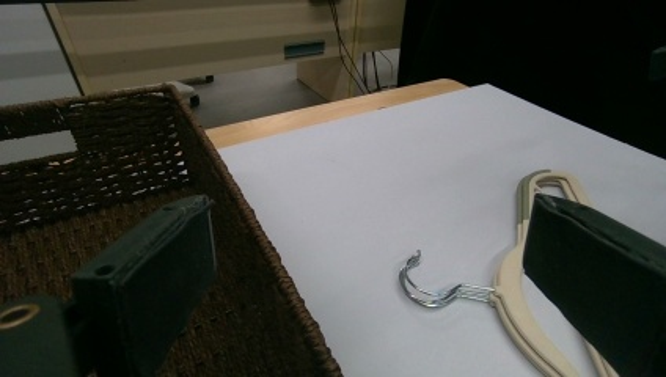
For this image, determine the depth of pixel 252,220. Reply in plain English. Seen from the camera, pixel 252,220 lies at a depth of 18.2 centimeters.
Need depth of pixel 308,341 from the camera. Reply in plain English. From the viewpoint of this photo, pixel 308,341 is 13.6 centimeters away.
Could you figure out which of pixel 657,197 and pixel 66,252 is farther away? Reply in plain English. Ranking pixel 657,197 and pixel 66,252 by depth, the farther comes out as pixel 657,197.
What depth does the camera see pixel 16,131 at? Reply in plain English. The range from the camera to pixel 16,131 is 28.2 centimeters.
